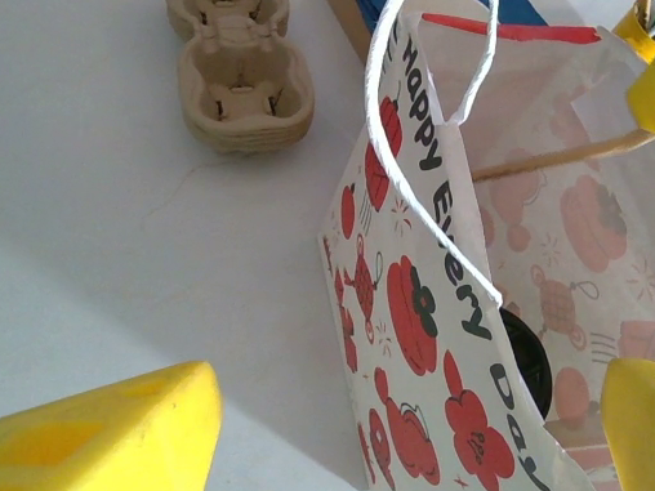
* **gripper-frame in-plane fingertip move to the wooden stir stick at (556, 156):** right by 3.6 inches, down by 1.5 inches
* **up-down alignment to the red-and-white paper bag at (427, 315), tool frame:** down by 2.8 inches
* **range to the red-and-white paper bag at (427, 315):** 8.7 inches
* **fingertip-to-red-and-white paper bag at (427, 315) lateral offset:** right by 0.3 inches
